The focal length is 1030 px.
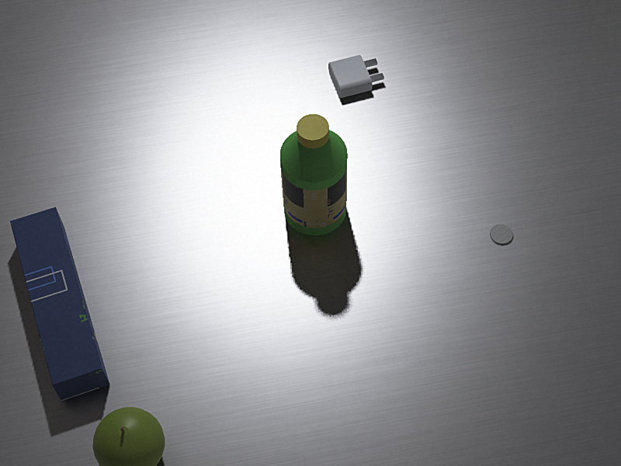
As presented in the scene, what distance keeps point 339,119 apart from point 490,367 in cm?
32.4

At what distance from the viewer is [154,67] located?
1167mm

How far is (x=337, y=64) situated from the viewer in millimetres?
1140

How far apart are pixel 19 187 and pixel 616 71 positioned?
664mm

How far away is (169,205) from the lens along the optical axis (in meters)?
1.07

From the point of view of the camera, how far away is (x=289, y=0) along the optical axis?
3.989 ft

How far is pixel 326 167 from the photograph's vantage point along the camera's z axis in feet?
3.16

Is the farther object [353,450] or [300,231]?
[300,231]

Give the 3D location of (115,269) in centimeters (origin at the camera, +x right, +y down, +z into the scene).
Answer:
(-19.5, 3.6, 103.3)

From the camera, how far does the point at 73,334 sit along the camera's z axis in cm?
95.5

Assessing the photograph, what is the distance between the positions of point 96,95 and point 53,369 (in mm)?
348

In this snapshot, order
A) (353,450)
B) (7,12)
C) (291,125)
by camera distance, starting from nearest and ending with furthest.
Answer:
(353,450) < (291,125) < (7,12)

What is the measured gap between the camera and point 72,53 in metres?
1.18

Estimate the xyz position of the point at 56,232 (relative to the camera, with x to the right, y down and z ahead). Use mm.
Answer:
(-249, 0, 1012)

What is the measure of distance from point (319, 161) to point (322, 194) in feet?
0.13

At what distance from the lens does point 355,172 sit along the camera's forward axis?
3.569 ft

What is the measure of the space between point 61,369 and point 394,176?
1.286 feet

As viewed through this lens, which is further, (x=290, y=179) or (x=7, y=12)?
(x=7, y=12)

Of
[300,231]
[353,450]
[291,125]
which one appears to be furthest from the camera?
[291,125]

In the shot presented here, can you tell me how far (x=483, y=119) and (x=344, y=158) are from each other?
0.718ft

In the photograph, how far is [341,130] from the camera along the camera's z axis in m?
1.12

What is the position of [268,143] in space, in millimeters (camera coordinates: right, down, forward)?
(-45, -96, 1110)

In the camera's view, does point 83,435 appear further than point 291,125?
No
